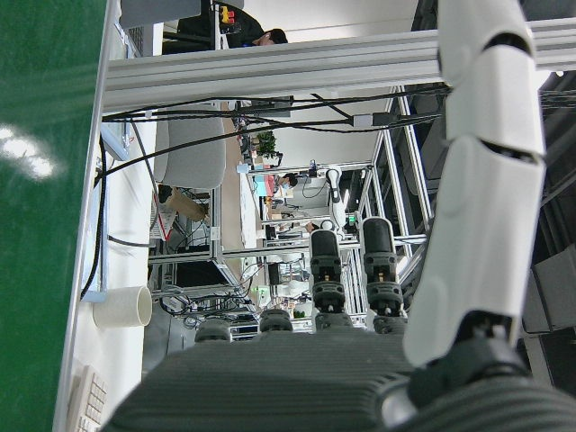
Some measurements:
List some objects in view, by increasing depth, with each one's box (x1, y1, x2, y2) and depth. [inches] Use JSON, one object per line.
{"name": "white keyboard", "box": [68, 365, 107, 432], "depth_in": 29.4}
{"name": "white cardboard tube", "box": [93, 286, 152, 328], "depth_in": 33.4}

